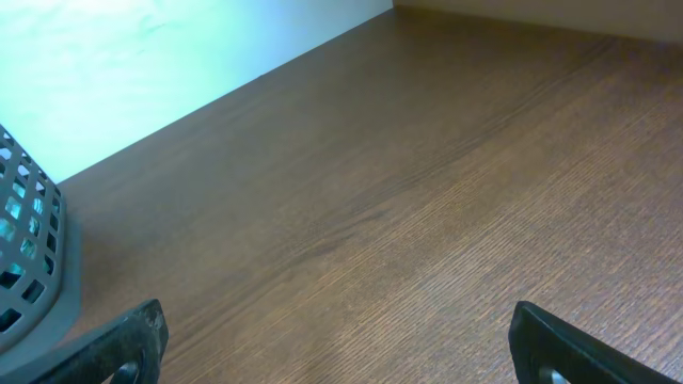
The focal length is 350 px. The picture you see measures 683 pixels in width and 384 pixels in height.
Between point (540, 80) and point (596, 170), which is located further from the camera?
point (540, 80)

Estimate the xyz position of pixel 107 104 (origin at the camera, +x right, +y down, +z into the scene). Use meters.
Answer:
(-0.348, -0.130, 0.516)

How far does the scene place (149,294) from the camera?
315mm

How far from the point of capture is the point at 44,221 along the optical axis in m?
0.35

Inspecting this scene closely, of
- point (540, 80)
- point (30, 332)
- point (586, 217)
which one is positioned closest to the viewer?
point (586, 217)

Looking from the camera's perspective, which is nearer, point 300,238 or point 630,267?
point 630,267

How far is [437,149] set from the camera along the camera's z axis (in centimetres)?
35.3

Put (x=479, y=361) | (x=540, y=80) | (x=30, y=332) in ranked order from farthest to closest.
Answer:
(x=540, y=80) > (x=30, y=332) > (x=479, y=361)

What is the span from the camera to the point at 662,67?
1.159 ft

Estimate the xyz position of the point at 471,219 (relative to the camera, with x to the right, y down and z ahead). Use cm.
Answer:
(10.8, 2.3, 28.1)

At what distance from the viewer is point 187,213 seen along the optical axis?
0.39 meters

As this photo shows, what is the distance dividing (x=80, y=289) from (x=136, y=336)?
34.3 cm

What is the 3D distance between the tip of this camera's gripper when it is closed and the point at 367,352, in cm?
15.2

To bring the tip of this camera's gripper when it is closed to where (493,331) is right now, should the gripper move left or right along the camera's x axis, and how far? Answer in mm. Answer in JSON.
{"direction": "right", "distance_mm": 98}

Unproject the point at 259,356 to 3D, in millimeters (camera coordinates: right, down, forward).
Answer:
(-56, 118, 245)

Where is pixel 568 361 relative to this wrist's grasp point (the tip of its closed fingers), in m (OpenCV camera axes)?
(0.048, 0.001, -0.024)

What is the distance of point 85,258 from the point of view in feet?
1.24

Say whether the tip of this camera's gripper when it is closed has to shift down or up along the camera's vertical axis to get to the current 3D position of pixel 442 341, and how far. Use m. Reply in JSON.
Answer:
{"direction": "down", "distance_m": 0.062}

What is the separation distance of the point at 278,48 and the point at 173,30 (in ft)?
0.56

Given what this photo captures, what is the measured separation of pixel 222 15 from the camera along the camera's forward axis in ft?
1.78

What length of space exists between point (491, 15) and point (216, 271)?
549mm

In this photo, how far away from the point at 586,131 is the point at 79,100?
0.63m

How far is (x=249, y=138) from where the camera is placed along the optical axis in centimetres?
47.3

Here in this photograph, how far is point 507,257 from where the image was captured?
0.816ft

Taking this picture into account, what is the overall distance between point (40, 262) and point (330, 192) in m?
0.28

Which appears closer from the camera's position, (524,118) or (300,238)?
(300,238)

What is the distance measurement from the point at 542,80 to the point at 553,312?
28.4 centimetres
